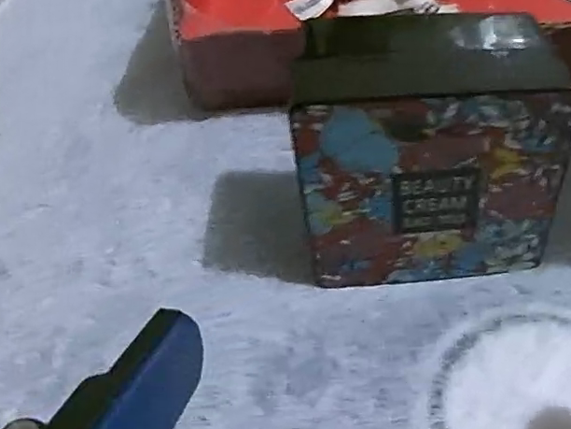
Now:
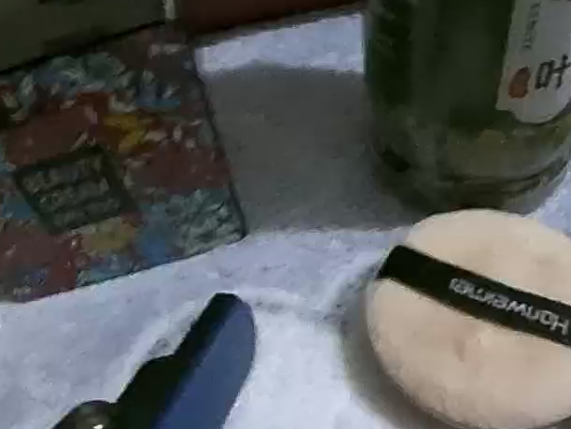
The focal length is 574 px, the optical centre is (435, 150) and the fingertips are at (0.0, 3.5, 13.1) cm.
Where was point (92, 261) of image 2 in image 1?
[411, 263]
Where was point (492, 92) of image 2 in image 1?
out of view
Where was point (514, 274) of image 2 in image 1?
out of view
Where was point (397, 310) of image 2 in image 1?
out of view
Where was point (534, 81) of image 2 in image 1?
out of view
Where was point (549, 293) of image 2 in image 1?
out of view
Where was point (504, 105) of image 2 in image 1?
out of view
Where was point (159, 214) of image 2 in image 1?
[488, 233]
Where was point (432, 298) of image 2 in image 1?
out of view
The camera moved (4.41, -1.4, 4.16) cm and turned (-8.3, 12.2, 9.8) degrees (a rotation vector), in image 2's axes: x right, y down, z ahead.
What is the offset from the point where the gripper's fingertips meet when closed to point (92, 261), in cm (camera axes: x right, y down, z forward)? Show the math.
In image 1: (411, 263)
Lens distortion: too large to triangulate
Depth ≈ 11.5 cm
Right of the camera ≈ -8.0 cm
Down from the camera ≈ 2.6 cm
From the fingertips = (right, down, depth) - fingertips = (-8.0, 2.6, 11.5) - (0.0, 3.5, 13.1) = (-8.0, -0.9, -1.6) cm
If I closed now, would that point be between the fingertips? no
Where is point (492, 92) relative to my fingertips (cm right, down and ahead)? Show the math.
In image 1: out of view, so can't triangulate
Depth ≈ 11.5 cm
Right of the camera = (x - centre x) * depth / focal length = (492 - 435) * 11.5 / 574 = 1.1 cm
Down from the camera = (y - centre y) * depth / focal length = (92 - 150) * 11.5 / 574 = -1.2 cm
From the fingertips = (right, down, depth) - fingertips = (1.1, -1.2, 11.5) - (0.0, 3.5, 13.1) = (1.1, -4.7, -1.6) cm
If I closed now, would that point be between the fingertips? no
